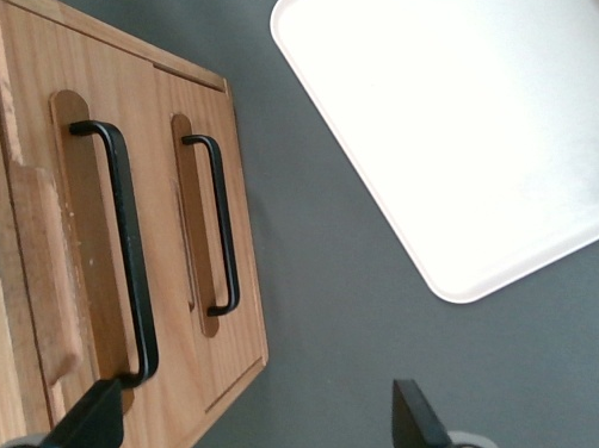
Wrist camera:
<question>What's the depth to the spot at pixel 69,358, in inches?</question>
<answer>10.2</answer>
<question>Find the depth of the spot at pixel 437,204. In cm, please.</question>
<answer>48.5</answer>
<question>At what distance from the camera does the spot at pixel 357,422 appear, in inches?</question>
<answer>21.4</answer>
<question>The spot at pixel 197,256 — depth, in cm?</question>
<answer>41.3</answer>
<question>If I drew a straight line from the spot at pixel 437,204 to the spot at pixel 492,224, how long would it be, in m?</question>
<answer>0.057</answer>
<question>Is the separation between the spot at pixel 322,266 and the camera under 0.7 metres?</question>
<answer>yep</answer>
